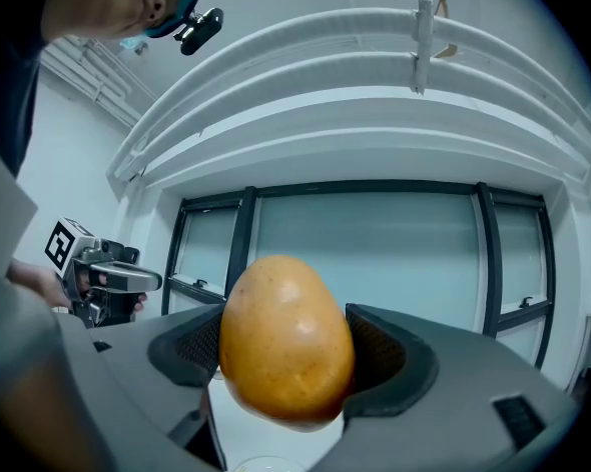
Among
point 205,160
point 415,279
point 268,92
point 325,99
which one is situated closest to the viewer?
point 268,92

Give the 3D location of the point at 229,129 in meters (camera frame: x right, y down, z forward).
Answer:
(-0.435, -0.716, 0.832)

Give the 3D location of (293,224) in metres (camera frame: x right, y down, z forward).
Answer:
(-0.010, -0.081, 1.062)

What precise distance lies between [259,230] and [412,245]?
1.039 m

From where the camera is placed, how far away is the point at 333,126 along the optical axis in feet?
2.402

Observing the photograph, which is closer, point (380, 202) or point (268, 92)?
point (268, 92)

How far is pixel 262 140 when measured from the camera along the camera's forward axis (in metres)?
0.874

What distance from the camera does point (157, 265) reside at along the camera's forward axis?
1186 millimetres

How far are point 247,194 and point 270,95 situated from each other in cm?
72.3

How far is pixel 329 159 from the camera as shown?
75.9 cm

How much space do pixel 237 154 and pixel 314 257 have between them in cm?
86.8

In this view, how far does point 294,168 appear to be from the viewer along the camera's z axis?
2.868 feet

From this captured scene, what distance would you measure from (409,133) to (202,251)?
1.752 meters

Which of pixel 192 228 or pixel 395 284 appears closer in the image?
pixel 395 284

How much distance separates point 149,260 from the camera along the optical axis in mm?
1104

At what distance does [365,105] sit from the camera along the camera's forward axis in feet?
1.978

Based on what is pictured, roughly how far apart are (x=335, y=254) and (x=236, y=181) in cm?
88.5

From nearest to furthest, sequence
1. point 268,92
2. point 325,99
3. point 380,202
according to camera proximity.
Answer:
point 268,92
point 325,99
point 380,202

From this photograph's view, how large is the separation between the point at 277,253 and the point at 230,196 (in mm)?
660

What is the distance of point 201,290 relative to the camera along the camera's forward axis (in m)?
1.112

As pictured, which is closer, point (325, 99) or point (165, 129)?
point (325, 99)

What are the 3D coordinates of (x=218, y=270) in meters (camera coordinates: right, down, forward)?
(-0.638, 0.294, 1.166)

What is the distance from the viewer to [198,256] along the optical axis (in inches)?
50.38
